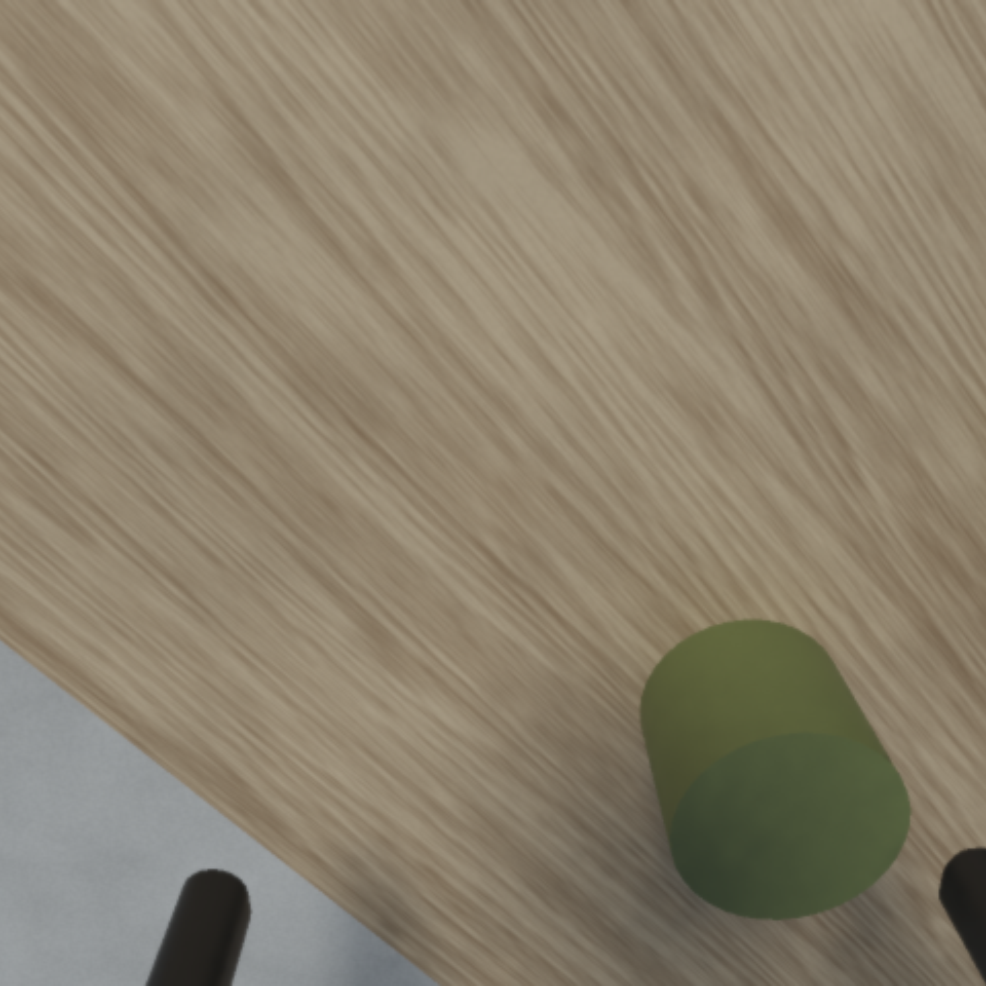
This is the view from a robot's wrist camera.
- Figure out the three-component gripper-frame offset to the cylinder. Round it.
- Right 1 inch / up 0 inches / forward 1 inch
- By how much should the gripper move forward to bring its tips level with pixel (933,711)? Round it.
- 2 inches
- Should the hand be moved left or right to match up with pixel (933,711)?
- Right
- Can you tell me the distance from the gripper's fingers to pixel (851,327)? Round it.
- 4 inches
